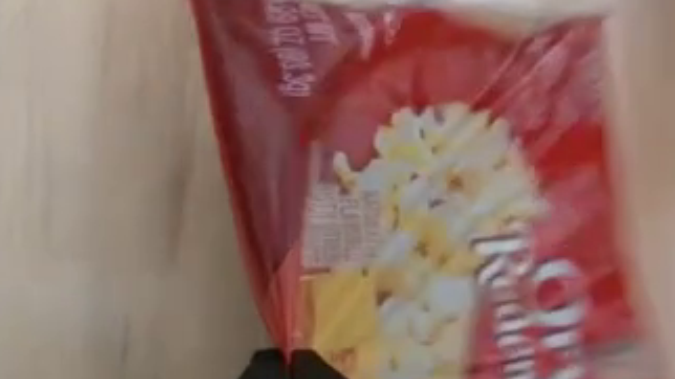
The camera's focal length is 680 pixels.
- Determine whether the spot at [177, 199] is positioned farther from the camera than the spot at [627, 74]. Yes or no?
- no
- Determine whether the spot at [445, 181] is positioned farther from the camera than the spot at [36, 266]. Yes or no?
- yes
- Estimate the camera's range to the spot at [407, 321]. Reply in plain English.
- It's about 14.2 cm away.
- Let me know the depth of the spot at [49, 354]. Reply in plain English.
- Close to 12.3 cm.
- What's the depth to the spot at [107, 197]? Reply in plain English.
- Its depth is about 13.5 cm.
